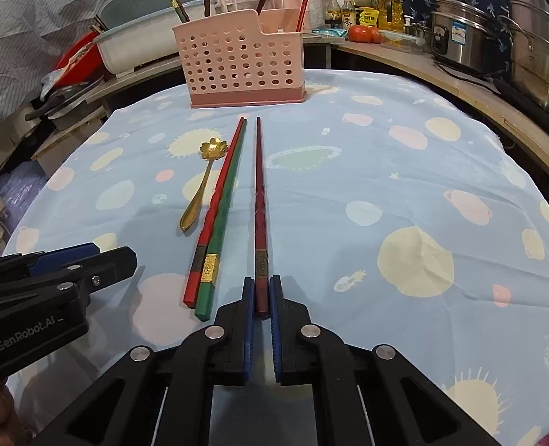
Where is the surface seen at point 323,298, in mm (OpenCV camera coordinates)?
(26, 39, 121)

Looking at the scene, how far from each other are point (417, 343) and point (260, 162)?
0.594ft

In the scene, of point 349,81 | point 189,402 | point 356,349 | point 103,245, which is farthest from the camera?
point 349,81

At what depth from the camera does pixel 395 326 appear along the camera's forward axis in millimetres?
104

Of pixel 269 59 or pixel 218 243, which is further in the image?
pixel 269 59

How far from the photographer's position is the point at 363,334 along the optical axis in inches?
4.11

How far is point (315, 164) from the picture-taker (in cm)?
20.2

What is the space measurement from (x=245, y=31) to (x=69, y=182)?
12.33 inches

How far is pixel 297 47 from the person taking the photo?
0.257 m

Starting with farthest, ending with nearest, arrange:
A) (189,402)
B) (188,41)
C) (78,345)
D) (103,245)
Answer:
(188,41)
(103,245)
(78,345)
(189,402)

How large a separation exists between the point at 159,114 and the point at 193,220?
0.969ft

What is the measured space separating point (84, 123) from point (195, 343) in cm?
83.6

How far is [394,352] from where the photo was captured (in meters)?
0.065

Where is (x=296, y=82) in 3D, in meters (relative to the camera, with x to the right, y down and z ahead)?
(0.032, -0.194, 0.295)

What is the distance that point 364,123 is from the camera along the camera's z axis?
0.255 meters

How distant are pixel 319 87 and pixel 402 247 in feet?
1.084

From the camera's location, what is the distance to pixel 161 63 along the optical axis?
531 mm

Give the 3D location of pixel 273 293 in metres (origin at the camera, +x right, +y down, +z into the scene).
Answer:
(0.000, 0.032, 0.107)

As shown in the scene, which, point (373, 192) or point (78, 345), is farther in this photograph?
point (373, 192)

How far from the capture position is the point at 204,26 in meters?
0.240

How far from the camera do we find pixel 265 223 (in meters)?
0.158

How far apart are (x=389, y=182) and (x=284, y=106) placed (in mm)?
195

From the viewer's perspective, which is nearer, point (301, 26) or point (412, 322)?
point (412, 322)
